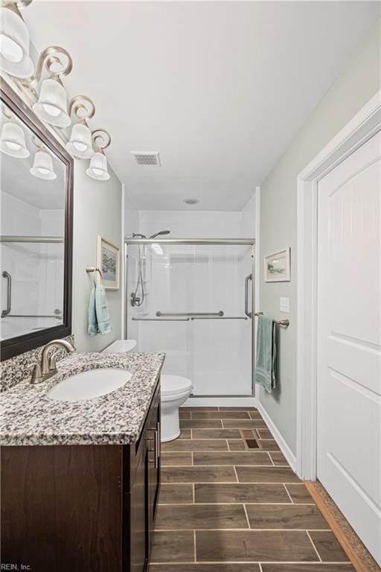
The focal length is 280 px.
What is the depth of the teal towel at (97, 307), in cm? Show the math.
Edges: (99, 285), (99, 334)
Real size ≈ 33.1 cm
Size in the image = 334 - 285 = 49 px
Distance from the camera = focal length × real size / size in the image = 280 × 33.1 / 49 = 189.1 cm
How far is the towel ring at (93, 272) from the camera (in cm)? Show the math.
Edges: (86, 273), (101, 273)
Real size ≈ 10.7 cm
Size in the image = 101 - 86 = 15 px
Distance from the camera = focal length × real size / size in the image = 280 × 10.7 / 15 = 199.7 cm
